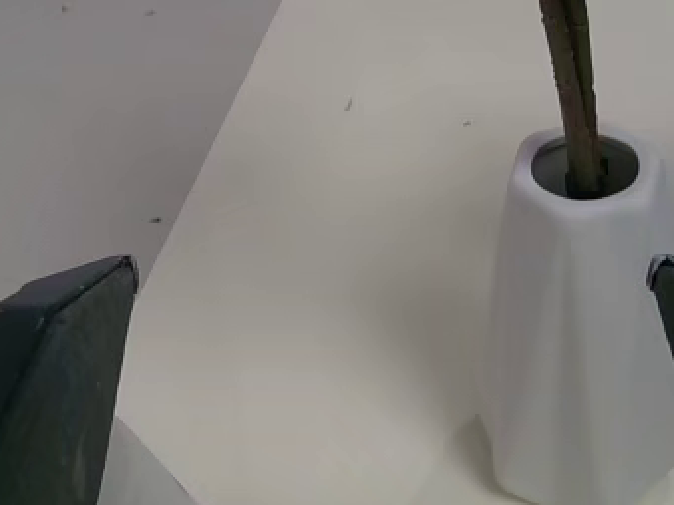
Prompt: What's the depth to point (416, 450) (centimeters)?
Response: 34.0cm

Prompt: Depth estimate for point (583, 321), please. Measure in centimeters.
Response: 24.0cm

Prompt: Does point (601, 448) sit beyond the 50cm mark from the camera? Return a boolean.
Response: false

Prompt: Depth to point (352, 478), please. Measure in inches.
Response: 13.3in

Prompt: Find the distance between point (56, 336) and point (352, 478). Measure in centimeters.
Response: 27.8cm

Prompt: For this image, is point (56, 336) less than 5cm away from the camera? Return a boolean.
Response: false

